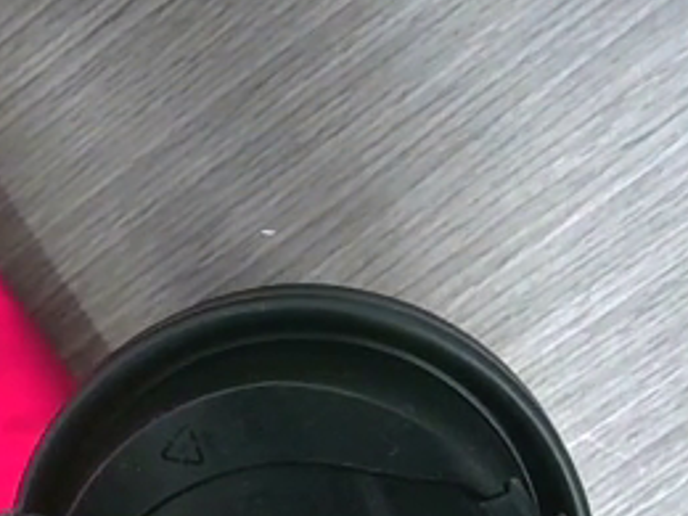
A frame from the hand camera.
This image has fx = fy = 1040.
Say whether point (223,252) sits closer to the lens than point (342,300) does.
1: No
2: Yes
1: No
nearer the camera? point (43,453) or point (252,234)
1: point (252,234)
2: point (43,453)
2: point (43,453)
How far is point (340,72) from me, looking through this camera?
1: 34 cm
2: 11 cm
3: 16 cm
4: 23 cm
4: 23 cm
